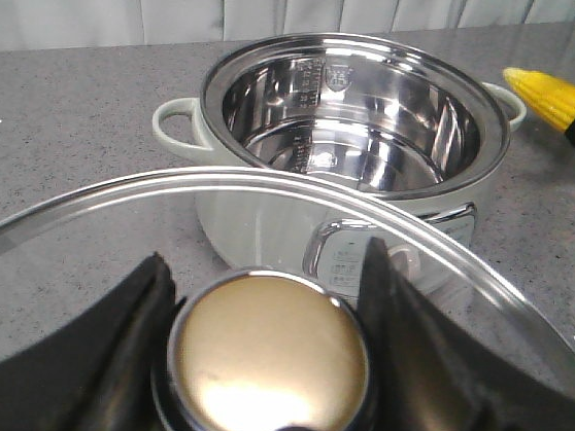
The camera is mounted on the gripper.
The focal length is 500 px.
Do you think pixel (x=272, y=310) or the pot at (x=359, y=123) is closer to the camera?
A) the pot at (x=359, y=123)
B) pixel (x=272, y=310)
B)
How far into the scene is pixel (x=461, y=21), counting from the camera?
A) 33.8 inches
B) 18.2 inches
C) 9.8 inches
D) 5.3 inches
A)
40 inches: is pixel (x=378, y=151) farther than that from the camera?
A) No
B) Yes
A)
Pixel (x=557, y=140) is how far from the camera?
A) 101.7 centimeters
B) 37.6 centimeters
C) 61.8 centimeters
C)
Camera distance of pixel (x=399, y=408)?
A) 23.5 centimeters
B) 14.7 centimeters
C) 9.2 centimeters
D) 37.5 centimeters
C)
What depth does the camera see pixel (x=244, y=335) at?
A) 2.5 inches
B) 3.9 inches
B)
